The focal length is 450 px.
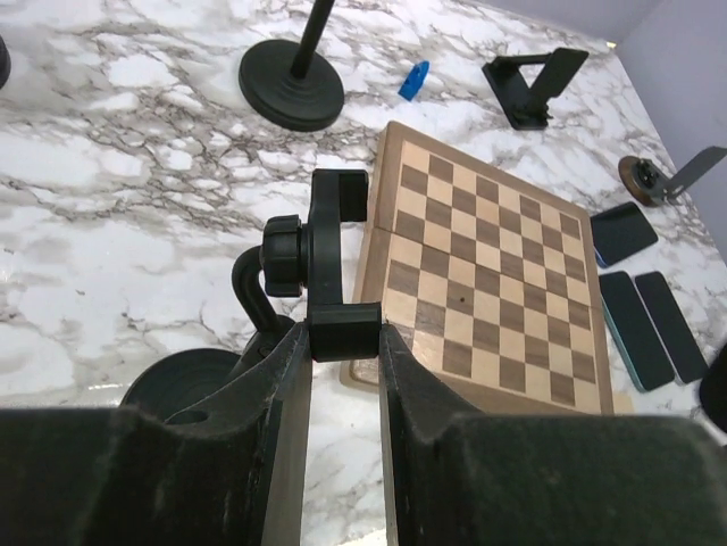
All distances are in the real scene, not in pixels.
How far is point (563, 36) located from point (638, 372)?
0.61m

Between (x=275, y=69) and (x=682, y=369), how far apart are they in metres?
0.60

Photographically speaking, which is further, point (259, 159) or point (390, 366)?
point (259, 159)

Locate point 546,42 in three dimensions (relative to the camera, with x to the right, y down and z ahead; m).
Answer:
(0.311, -0.406, 0.759)

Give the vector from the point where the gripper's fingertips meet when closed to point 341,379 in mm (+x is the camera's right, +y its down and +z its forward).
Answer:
(-14, 65, 220)

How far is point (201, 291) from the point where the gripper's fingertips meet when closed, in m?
0.24

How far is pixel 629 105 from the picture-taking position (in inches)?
31.51

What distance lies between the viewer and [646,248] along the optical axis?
0.64 metres

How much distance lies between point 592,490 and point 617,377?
1.835 ft

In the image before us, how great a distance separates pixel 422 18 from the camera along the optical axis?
630mm

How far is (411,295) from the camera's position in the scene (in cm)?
40.3

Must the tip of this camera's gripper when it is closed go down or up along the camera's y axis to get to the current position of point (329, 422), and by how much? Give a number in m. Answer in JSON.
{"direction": "down", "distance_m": 0.096}

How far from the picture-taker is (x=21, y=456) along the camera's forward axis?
0.106 feet

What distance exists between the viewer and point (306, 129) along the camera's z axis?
45.5cm

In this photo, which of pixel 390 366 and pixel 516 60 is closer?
pixel 390 366

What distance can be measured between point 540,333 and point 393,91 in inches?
13.02

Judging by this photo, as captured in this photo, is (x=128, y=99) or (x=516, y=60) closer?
(x=128, y=99)

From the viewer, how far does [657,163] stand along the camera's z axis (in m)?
0.76

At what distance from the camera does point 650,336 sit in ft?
1.80

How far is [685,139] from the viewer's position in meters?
0.79

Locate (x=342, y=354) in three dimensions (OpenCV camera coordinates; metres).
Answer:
(-0.008, 0.024, 0.143)

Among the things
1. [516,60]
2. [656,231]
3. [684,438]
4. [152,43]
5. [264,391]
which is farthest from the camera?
[656,231]

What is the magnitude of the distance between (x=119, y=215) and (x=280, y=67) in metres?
0.23

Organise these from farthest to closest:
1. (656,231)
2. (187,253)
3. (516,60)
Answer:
(656,231), (516,60), (187,253)

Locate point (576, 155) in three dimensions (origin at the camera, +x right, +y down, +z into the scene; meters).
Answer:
(0.312, -0.183, 0.657)

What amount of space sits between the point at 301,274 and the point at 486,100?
0.56 meters

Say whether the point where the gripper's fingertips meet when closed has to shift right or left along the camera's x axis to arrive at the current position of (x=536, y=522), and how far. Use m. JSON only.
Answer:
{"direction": "right", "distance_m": 0.018}
